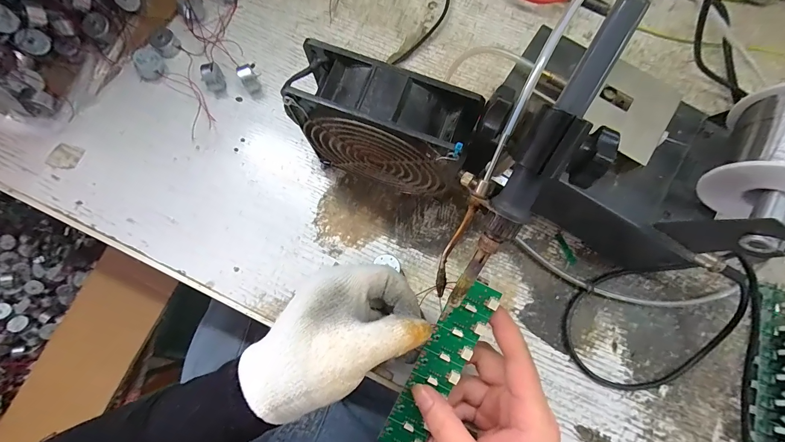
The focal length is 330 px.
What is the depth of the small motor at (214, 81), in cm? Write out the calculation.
Endpoints: (205, 63), (222, 96)
Physical size ≈ 3.5 cm
Size in pixels = √((222 − 205)² + (96 − 63)²) = 37 px
Depth = focal length × physical size ÷ size in pixels = 330 × 3.5 ÷ 37 = 31.2 cm
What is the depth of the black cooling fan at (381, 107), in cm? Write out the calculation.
Endpoints: (281, 88), (467, 154)
Physical size ≈ 15.3 cm
Size in pixels = √((467 − 281)² + (154 − 88)²) = 197 px
Depth = focal length × physical size ÷ size in pixels = 330 × 15.3 ÷ 197 = 25.6 cm
